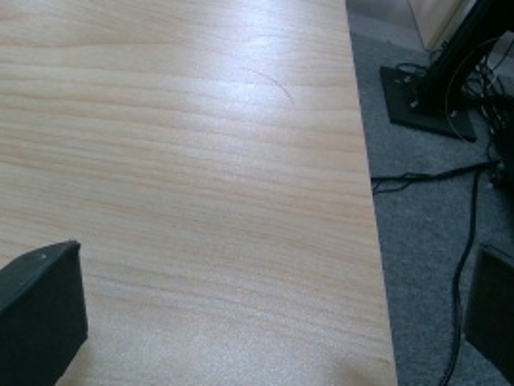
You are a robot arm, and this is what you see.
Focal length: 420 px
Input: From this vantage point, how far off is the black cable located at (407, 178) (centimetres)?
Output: ~112.2 cm.
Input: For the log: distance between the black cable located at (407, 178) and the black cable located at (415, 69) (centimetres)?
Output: ~53.8 cm.
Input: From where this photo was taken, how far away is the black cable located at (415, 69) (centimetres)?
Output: ~142.9 cm.
